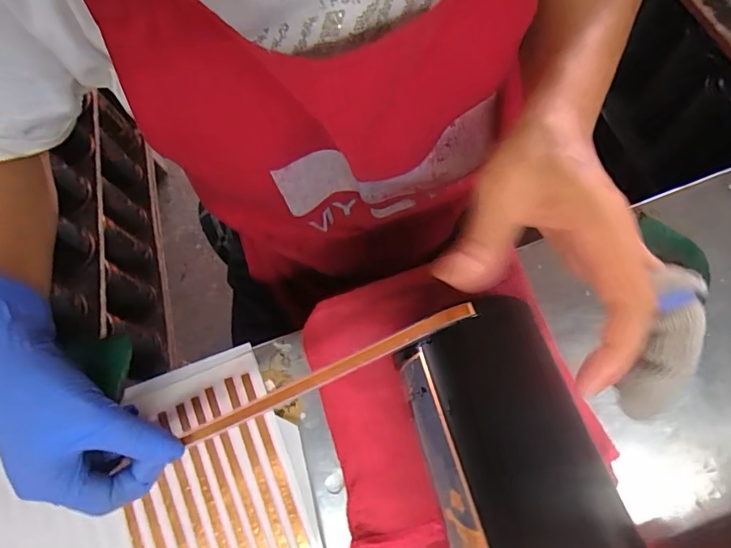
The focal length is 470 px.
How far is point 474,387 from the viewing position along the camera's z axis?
224 mm

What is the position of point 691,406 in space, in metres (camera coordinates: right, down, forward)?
(0.224, 0.091, 0.325)

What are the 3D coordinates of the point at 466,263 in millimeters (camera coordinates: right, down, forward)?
(44, -5, 205)

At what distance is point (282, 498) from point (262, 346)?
104 mm

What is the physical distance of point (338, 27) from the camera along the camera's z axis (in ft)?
0.818

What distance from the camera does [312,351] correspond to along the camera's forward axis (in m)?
0.308

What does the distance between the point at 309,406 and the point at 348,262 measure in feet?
0.477

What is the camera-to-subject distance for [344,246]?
43.1 centimetres

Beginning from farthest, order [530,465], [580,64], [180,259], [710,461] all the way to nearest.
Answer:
[180,259] → [710,461] → [580,64] → [530,465]

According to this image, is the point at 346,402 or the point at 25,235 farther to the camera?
the point at 25,235

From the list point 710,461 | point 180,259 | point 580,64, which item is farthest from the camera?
point 180,259

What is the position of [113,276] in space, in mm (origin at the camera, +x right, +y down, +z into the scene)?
(-425, 5, 795)

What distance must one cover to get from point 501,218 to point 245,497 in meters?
0.250

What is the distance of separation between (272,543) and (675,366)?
10.30 inches

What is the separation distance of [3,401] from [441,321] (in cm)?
24.2

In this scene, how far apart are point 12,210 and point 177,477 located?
0.214 metres

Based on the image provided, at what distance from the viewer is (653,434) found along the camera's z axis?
319 millimetres

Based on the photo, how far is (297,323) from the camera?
1.556 feet

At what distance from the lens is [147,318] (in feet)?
2.806

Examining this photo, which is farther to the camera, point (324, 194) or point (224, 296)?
point (224, 296)

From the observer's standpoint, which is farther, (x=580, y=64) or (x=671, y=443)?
(x=671, y=443)

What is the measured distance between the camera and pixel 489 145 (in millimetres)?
325

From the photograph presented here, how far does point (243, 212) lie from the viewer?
14.29 inches
